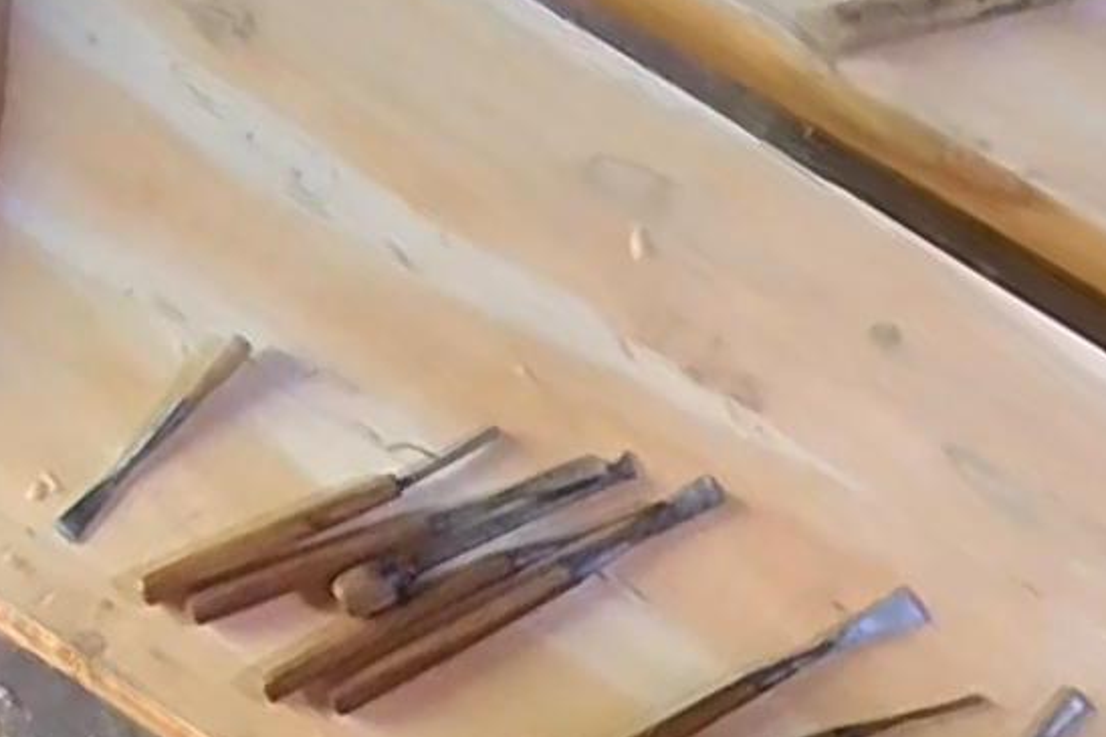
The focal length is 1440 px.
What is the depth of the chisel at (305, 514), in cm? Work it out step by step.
Edges: (141, 597), (503, 437)
Physical size ≈ 23.1 cm
Size in pixels = √((503 − 141)² + (597 − 437)²) = 396 px
Depth = focal length × physical size ÷ size in pixels = 1440 × 23.1 ÷ 396 = 84.0 cm
